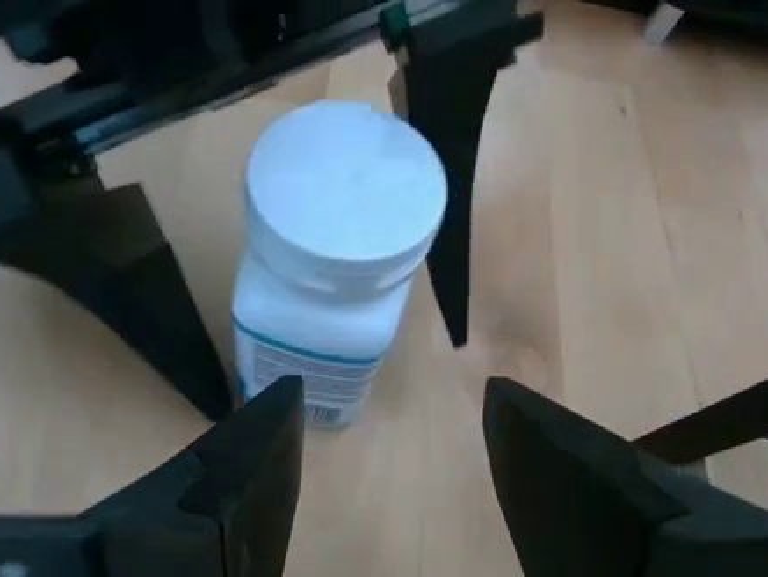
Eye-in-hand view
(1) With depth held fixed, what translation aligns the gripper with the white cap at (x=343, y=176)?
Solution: Left: 0.010m, up: 0.042m
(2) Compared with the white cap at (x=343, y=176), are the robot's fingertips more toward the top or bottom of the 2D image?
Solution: Bottom
